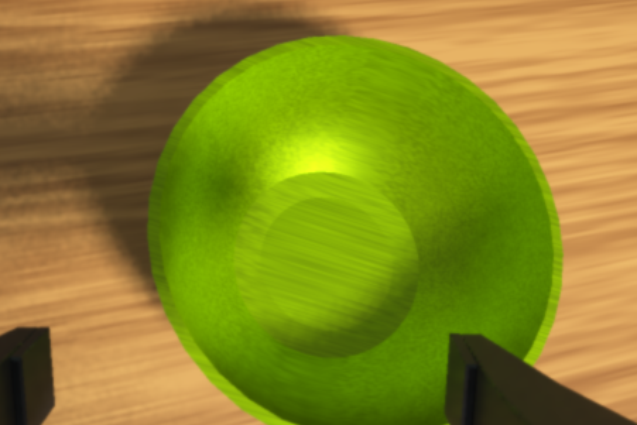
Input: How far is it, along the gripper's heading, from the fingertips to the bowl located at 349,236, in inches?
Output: 3.8 inches
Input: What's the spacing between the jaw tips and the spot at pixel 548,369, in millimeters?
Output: 139 millimeters
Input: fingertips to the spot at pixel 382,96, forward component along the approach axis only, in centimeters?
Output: 9.6 centimeters
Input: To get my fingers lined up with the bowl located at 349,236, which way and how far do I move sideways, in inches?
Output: right: 1.0 inches
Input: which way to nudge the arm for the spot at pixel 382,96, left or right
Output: right
